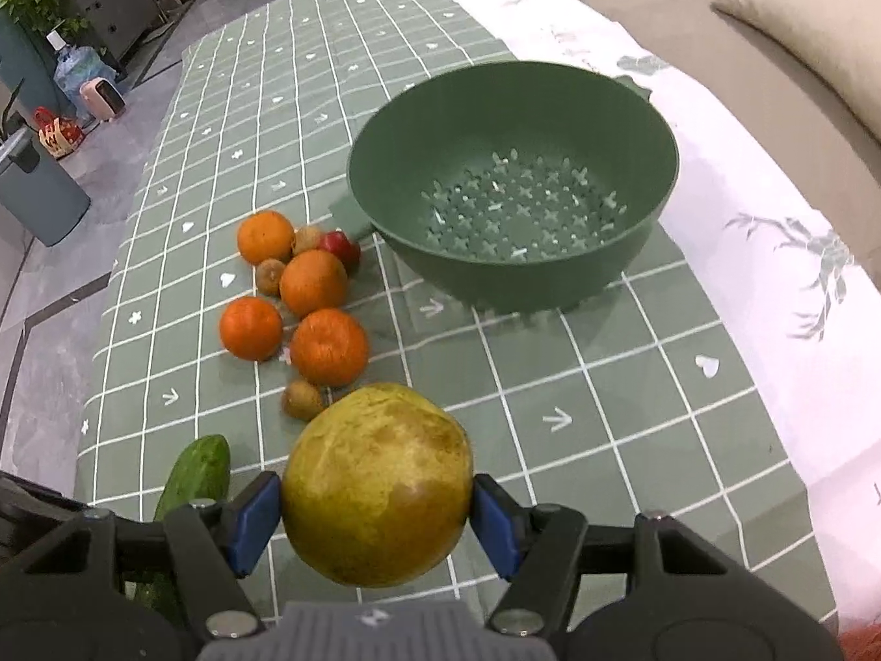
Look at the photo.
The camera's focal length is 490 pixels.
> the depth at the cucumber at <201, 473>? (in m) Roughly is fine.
roughly 0.26 m
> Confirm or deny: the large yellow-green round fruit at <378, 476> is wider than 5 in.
no
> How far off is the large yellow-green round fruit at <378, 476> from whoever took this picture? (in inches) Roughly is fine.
roughly 4 in
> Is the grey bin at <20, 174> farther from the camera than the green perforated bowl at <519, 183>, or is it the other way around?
the grey bin
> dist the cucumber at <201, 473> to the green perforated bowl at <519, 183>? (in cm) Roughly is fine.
roughly 29 cm
